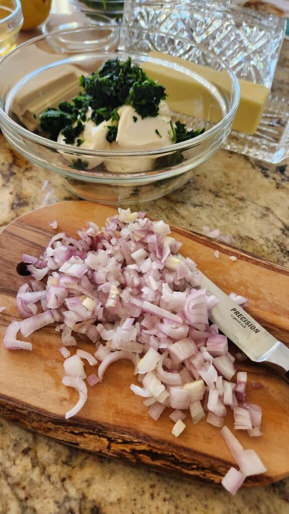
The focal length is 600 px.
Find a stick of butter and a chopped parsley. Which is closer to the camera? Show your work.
Stick of butter: pixel (202, 98), depth ≈ 48.6 cm
Chopped parsley: pixel (108, 102), depth ≈ 42.5 cm
Compare the depths: 42.5 < 48.6
Closer: chopped parsley
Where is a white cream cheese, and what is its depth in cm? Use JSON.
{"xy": [125, 138], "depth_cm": 41.1}
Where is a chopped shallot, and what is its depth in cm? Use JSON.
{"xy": [81, 392], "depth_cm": 32.9}
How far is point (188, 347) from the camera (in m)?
0.338
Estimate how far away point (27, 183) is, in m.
0.458
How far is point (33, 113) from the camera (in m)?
0.465
